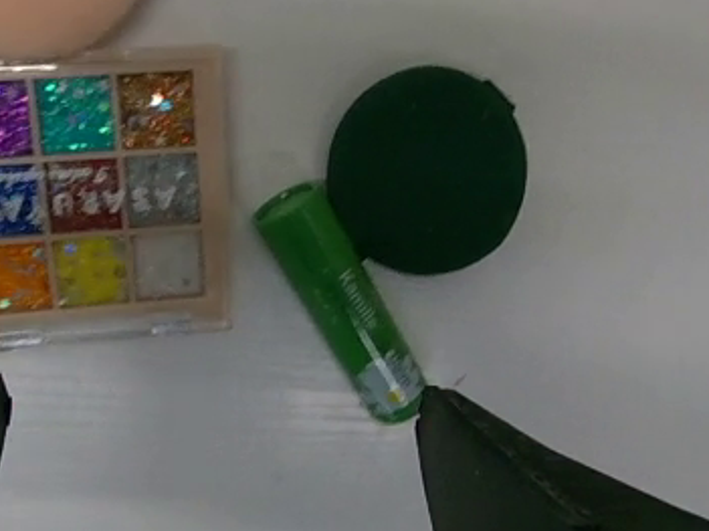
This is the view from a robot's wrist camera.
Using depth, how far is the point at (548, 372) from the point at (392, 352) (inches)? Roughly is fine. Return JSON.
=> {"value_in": 2}
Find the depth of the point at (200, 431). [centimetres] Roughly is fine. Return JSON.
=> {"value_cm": 22}
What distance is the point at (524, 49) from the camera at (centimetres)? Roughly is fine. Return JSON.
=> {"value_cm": 21}
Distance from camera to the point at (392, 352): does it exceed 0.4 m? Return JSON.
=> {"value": false}
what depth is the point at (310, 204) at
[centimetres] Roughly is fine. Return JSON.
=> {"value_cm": 19}
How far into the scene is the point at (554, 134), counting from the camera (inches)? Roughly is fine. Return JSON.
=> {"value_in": 9}
